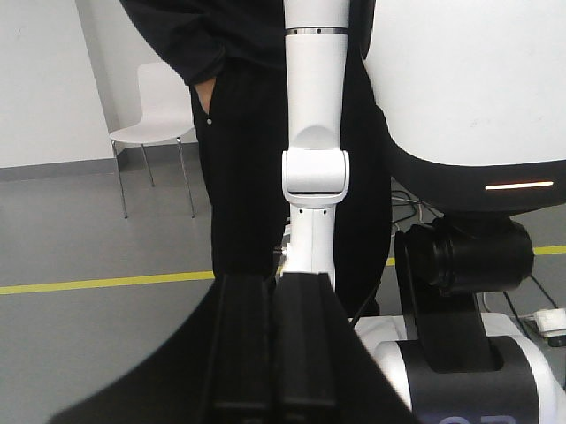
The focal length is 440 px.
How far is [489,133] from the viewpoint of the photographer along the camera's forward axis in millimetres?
503

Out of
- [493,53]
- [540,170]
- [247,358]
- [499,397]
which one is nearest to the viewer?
[247,358]

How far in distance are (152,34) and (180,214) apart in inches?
77.90

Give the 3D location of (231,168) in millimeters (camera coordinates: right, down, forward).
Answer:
(-75, -47, 820)

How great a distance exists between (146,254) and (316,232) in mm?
1719

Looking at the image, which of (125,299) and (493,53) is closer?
(493,53)

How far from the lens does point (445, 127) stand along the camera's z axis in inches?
20.31

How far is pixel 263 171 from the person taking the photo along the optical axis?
822 millimetres

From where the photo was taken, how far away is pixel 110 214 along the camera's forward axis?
9.040 feet

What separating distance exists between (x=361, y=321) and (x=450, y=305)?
276 mm

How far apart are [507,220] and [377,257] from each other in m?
0.34

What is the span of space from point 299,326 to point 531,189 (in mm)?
528

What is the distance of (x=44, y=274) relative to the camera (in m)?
2.15

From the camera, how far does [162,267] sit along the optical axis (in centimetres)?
208.5

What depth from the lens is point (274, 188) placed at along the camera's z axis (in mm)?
842

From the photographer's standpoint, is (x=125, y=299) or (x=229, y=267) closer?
(x=229, y=267)

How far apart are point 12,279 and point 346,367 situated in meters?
2.44

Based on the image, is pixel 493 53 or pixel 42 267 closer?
pixel 493 53

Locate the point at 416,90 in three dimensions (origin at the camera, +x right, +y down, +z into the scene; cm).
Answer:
(17.4, -12.3, 52.4)

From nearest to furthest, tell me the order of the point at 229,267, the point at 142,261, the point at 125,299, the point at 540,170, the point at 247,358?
the point at 247,358 < the point at 540,170 < the point at 229,267 < the point at 125,299 < the point at 142,261

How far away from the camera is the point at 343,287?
3.154 feet

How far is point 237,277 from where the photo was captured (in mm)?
108

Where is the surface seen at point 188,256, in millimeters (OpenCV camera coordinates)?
(-405, 314, 2151)
